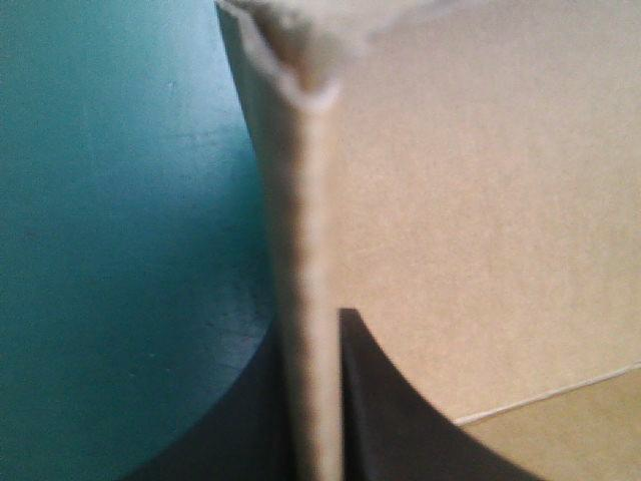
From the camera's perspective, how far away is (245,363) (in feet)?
0.849

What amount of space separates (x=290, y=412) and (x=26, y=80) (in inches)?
8.80

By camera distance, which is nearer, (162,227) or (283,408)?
(283,408)

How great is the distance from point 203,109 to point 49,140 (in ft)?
0.239

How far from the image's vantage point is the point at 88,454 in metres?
0.245

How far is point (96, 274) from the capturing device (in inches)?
9.53

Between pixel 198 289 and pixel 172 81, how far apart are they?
104 mm

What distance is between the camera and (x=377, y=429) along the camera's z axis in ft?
0.229

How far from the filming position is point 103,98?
0.787 feet

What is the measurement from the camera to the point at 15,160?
0.765 ft

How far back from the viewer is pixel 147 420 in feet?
0.820

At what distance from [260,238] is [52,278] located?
100 millimetres

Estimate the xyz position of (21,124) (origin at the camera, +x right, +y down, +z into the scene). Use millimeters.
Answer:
(-137, -42, 233)

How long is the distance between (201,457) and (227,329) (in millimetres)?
197

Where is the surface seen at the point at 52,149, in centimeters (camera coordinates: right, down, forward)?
(-12.5, -3.1, 23.6)

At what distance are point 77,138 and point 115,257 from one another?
59 millimetres

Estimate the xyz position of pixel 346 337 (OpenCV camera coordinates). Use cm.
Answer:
(0.6, 2.4, 9.9)

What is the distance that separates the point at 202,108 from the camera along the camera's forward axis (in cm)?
24.9

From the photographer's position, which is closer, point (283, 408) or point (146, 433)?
point (283, 408)

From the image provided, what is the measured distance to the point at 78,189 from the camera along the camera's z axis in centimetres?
23.9
